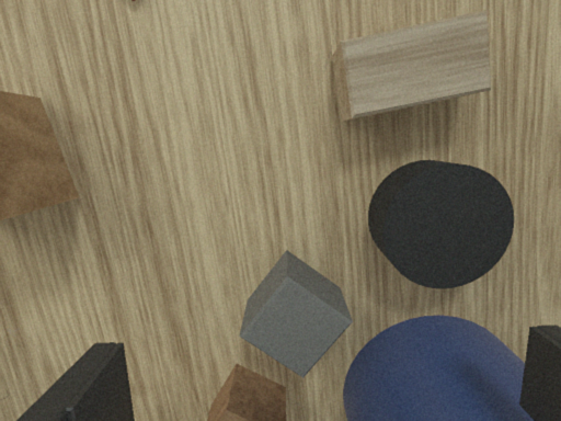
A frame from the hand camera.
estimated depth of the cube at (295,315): 115 mm
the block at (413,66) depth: 104 mm
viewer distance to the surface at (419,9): 119 mm
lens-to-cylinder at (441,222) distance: 115 mm
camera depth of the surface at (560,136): 129 mm
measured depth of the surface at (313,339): 117 mm
